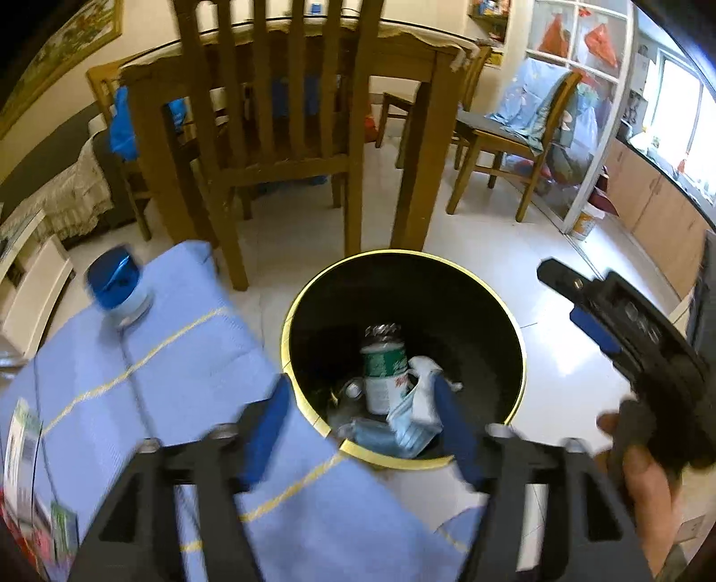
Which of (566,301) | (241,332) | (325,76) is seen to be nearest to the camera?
(241,332)

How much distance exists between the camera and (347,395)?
410mm

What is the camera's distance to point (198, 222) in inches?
26.33

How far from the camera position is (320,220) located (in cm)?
108.1

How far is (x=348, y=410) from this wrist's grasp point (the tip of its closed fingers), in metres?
0.30

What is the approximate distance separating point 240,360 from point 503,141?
47.18 inches

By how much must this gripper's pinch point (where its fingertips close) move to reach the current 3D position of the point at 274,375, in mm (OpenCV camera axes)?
(-62, 14, 59)

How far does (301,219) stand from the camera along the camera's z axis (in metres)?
1.08

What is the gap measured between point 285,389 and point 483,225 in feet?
4.24

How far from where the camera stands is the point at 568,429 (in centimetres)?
60.0

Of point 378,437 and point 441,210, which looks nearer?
point 378,437

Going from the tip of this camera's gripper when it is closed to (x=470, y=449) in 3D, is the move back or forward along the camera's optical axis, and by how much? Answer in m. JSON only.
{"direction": "back", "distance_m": 0.059}

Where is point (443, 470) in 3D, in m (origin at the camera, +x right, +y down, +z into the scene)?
(0.193, 0.375, 0.539)

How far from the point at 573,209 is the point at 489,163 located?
70.9 centimetres

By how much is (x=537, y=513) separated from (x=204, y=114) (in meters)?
1.26

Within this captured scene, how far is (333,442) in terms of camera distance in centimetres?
16.4

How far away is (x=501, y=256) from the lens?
1036mm

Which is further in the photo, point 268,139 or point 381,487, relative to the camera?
point 268,139

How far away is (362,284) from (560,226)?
1.57 meters

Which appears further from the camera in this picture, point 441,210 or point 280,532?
point 441,210

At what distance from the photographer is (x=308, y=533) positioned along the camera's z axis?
12.1 centimetres

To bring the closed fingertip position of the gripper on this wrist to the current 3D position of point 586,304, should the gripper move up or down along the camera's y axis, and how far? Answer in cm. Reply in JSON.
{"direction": "up", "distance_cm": 3.7}

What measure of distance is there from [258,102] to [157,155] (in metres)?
0.29

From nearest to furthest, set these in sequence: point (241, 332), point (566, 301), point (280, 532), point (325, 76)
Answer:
point (280, 532) < point (241, 332) < point (325, 76) < point (566, 301)

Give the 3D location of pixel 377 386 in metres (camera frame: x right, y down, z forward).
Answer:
(0.023, 0.104, 0.357)

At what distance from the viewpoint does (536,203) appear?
141.2 centimetres

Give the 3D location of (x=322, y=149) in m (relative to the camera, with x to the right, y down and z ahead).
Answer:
(-0.085, -0.361, 0.543)
